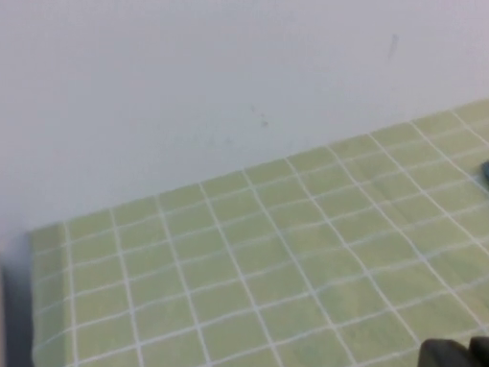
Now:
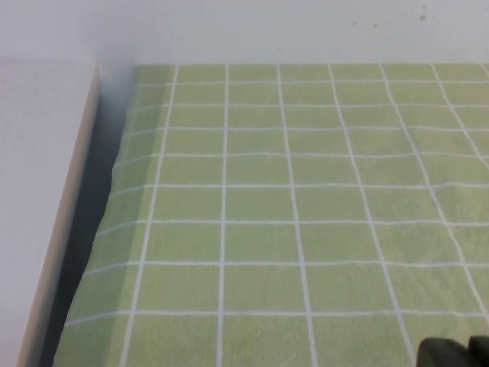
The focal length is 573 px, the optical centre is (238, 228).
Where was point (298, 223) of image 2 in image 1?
[212, 366]
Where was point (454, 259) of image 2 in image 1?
[346, 363]
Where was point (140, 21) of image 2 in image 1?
[18, 196]
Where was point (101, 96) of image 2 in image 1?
[3, 268]
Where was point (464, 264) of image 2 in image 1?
[356, 366]
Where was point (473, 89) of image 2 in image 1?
[327, 175]
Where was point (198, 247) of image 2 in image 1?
out of view
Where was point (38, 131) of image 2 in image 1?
out of view
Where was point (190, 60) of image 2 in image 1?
[75, 213]
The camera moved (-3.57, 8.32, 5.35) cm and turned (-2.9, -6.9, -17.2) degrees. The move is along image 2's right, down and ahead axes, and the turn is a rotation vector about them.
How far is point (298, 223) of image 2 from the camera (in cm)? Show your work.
In image 1: (212, 366)
Lens distortion: small
Without the rotation = (212, 366) rotated by (2.9, 6.9, 17.2) degrees = (245, 332)
Disparity in y = 332 - 223 = 109 px
Pixels from centre = 332 - 228 = 104 px
Depth = (focal length × move down - pixels from centre × move ahead) / disparity = (573 × 8.32 - 104 × 5.35) / 109 = (4767.36 - 556.4) / 109 = 4210.96 / 109 = 38.6 cm
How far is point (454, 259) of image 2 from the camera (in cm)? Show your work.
In image 1: (346, 363)
Lens distortion: small
Without the rotation = (346, 363) rotated by (2.9, 6.9, 17.2) degrees = (375, 373)
Disparity in y = 373 - 259 = 114 px
Pixels from centre = 373 - 228 = 145 px
Depth = (focal length × move down - pixels from centre × move ahead) / disparity = (573 × 8.32 - 145 × 5.35) / 114 = (4767.36 - 775.75) / 114 = 3991.61 / 114 = 35.0 cm
